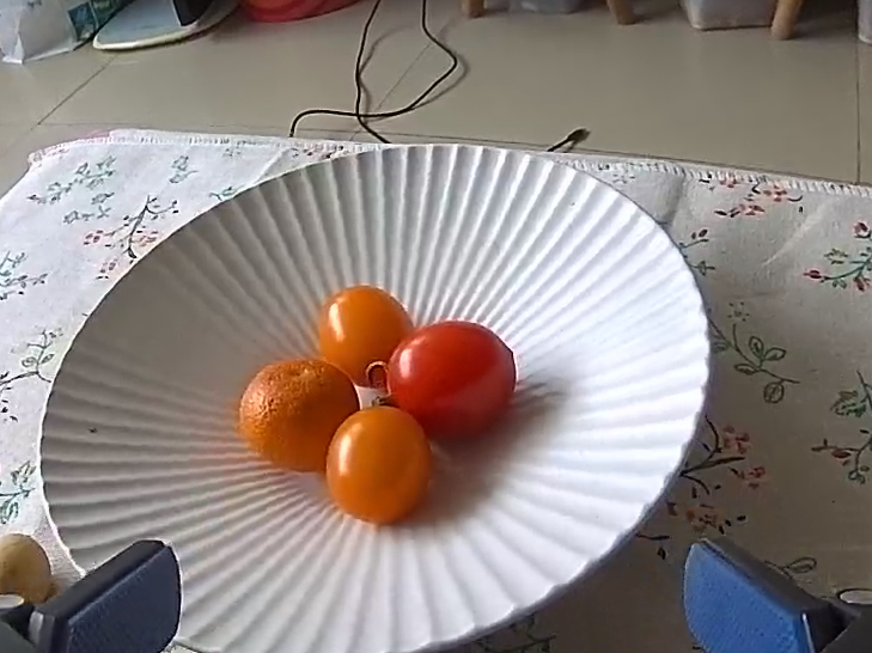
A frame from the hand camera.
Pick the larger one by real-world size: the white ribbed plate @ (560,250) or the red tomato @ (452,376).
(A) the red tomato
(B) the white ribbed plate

B

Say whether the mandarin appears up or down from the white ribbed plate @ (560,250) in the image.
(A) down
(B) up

A

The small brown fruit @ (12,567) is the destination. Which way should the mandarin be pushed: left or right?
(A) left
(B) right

A

